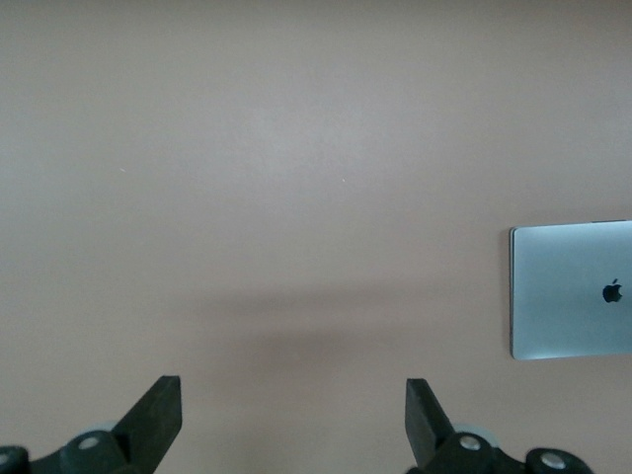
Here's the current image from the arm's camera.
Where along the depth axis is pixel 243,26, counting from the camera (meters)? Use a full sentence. Looking through the camera, pixel 243,26 is about 0.547m away.
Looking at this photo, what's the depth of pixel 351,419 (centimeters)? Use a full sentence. Relative to the camera, pixel 351,419 sits at a depth of 60.7cm.
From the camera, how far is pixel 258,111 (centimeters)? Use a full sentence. The depth of pixel 258,111 is 55.9cm.
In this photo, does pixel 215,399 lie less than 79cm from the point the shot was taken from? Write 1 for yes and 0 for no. 1
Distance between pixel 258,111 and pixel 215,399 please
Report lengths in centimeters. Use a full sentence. The distance separating pixel 258,111 and pixel 215,399 is roughly 44.8cm.
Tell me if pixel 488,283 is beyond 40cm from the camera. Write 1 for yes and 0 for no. 1
